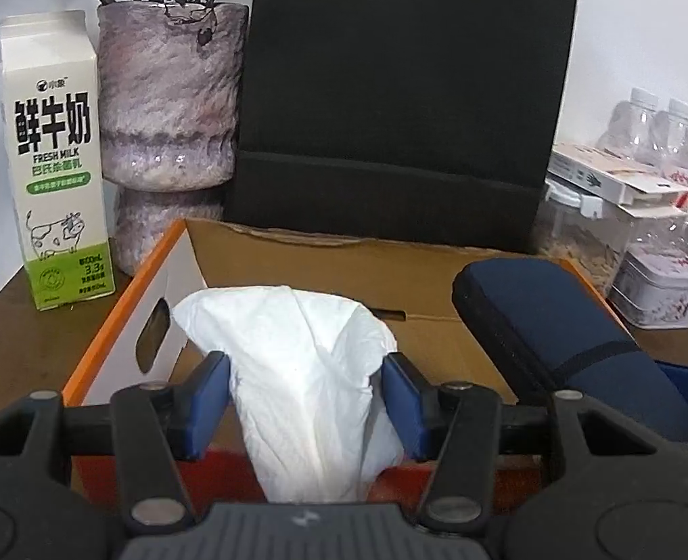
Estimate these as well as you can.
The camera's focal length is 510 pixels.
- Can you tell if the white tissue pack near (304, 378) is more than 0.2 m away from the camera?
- no
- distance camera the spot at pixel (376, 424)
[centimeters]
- 14.0 cm
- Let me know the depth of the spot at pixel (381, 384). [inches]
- 5.7 in
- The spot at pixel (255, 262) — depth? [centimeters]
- 40.3 cm
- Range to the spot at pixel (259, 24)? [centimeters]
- 33.1 cm
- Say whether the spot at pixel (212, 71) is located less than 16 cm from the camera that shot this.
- no
